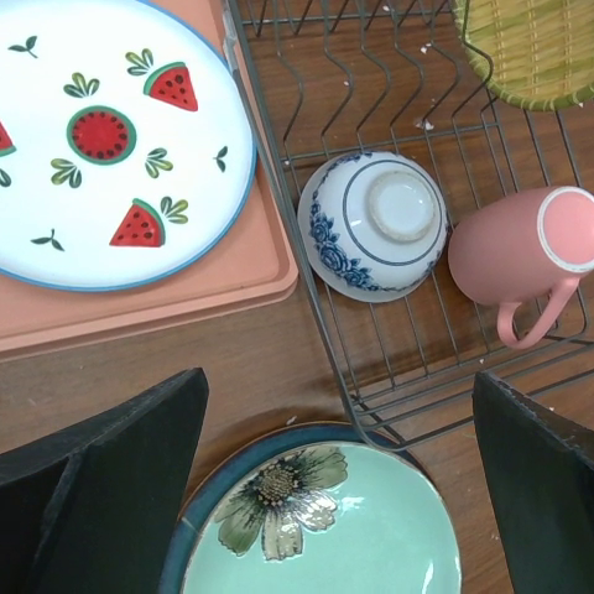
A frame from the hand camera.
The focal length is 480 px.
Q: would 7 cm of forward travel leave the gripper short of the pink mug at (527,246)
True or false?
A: True.
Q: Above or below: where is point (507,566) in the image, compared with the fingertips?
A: Below.
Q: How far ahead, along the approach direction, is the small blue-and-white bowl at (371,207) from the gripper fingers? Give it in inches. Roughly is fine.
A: 7 in.
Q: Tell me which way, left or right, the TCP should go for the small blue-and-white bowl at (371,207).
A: Right.
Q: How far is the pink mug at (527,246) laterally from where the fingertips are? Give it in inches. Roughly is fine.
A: 5 in right.
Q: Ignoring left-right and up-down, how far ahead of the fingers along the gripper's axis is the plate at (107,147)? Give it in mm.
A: 210 mm.
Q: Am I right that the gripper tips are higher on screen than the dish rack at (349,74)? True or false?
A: False.
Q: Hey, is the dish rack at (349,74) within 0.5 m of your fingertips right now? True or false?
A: True.
